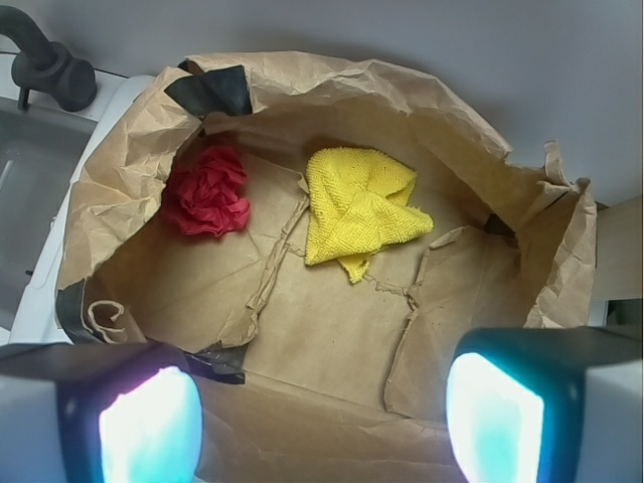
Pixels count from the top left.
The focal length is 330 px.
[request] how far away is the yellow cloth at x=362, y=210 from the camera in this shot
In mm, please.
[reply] 231 mm
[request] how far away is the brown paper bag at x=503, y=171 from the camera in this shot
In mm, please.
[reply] 183 mm
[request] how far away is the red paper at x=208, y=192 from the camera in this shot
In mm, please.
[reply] 222 mm
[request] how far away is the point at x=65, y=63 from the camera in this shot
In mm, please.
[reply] 251 mm
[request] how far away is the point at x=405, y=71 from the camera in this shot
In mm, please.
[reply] 178 mm
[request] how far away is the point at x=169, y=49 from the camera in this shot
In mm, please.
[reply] 243 mm
